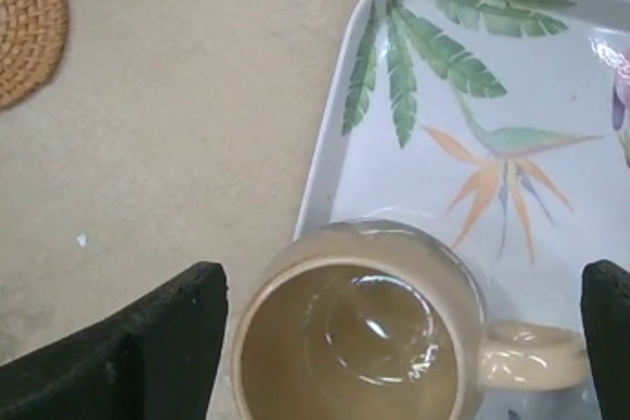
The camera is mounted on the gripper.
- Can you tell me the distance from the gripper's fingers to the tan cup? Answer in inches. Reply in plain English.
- Straight-line range from the fingertips to the tan cup: 7.5 inches.
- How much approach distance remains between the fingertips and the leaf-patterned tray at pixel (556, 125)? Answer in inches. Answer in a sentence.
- The leaf-patterned tray lies ahead of the gripper tips, along the gripper axis, by 5.9 inches.
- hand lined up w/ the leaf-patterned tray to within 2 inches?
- no
